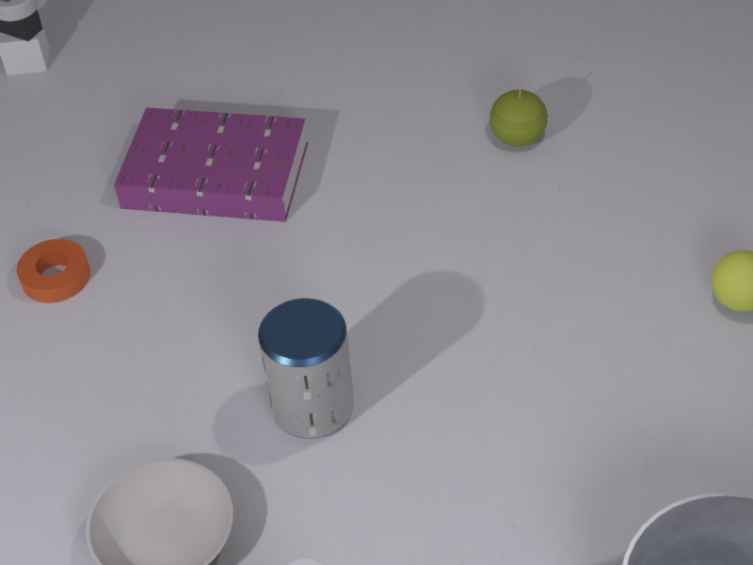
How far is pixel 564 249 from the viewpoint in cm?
125.2

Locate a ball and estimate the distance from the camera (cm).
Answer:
[734, 280], 115.2 cm

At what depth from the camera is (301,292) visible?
1.230 m

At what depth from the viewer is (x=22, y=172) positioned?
1362 millimetres

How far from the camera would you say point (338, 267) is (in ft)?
4.097

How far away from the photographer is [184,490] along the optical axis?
107.5cm

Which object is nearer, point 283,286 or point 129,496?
point 129,496

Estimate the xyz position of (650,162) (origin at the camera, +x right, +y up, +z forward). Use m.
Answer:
(0.287, 0.125, 1.328)

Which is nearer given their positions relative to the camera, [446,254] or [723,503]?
[723,503]

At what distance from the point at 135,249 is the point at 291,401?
299 mm

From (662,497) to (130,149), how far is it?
647 mm

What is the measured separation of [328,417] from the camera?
3.588 ft

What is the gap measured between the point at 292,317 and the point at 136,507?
0.207 m

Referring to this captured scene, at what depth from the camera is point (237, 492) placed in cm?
108.2

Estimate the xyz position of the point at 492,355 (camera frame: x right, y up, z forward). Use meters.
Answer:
(0.107, -0.067, 1.167)

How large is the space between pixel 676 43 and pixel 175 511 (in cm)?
79.5

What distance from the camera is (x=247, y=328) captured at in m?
1.203

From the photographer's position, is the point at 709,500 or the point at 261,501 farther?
the point at 261,501
